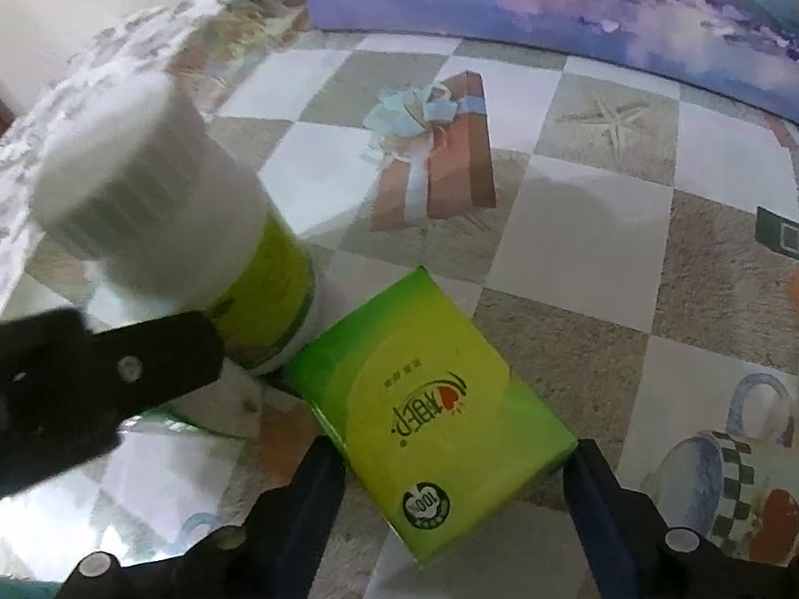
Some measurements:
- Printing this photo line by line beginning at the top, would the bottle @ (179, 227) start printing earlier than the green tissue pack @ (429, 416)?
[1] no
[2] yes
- [2]
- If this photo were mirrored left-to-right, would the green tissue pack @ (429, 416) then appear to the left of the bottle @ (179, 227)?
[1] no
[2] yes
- [2]
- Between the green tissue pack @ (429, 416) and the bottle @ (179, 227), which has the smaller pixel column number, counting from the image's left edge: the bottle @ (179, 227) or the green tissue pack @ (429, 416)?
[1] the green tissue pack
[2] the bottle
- [2]
